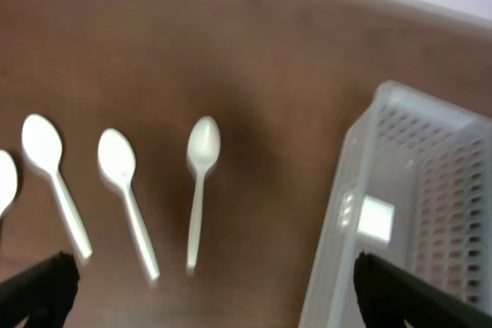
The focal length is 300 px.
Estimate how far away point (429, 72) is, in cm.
45.0
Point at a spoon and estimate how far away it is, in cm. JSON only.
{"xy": [41, 140], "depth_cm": 33.1}
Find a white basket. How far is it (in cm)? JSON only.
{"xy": [417, 163], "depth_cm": 37.5}
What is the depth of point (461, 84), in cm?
44.8
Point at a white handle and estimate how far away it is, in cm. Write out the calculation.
Location: (74, 223)
Edges: (54, 174), (87, 259)
Apparent size = sqrt((87 - 54)^2 + (259 - 174)^2) = 91 px
Actual size: about 10.1 cm
Distance from the camera = focal length * actual size / apparent size = 300 * 10.1 / 91 = 33.3 cm
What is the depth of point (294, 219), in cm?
34.3
